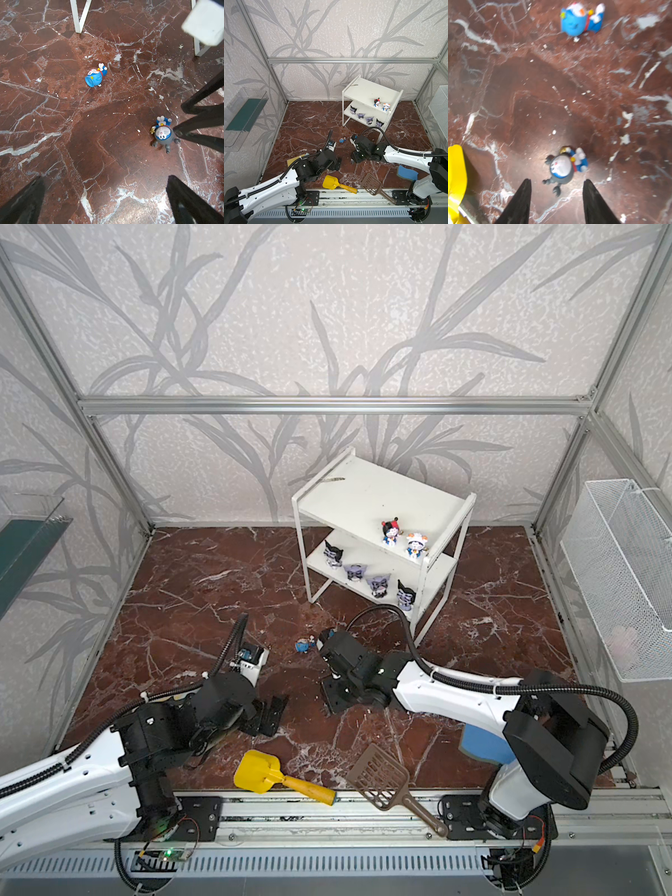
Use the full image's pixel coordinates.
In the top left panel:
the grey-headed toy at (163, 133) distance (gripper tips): 14.9 centimeters
